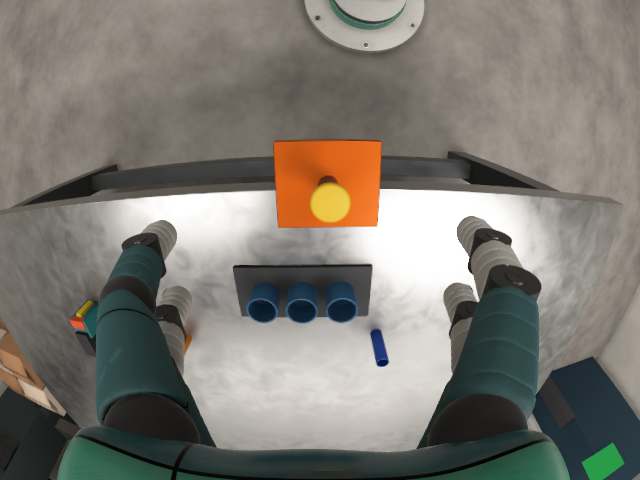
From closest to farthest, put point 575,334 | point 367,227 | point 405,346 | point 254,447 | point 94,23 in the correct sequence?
point 367,227
point 405,346
point 254,447
point 94,23
point 575,334

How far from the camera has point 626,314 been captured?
5.506 ft

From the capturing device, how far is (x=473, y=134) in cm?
113.0

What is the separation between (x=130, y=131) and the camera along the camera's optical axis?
1.103 meters

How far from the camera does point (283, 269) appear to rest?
1.472 ft

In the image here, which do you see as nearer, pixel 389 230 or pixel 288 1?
pixel 389 230

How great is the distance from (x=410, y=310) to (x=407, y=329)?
46mm

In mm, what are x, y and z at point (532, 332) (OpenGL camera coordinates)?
(48, -21, -52)

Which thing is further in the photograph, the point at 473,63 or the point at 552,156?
the point at 552,156

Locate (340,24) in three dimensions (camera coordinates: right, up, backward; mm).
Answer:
(78, 823, -912)

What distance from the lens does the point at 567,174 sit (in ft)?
3.892

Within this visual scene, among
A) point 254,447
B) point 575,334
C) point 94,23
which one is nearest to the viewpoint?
point 254,447

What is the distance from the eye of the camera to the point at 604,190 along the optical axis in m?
1.212

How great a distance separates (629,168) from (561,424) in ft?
6.584

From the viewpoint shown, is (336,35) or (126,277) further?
(336,35)

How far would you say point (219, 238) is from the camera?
1.433 feet

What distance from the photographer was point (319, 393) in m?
0.598

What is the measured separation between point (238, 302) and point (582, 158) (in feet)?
6.019

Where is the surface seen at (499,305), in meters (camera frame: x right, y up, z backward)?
(0.044, -0.016, -0.062)

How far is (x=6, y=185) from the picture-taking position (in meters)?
1.155

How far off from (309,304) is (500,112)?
1244 millimetres

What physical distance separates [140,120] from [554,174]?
2075 millimetres

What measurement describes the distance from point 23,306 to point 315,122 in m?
1.226
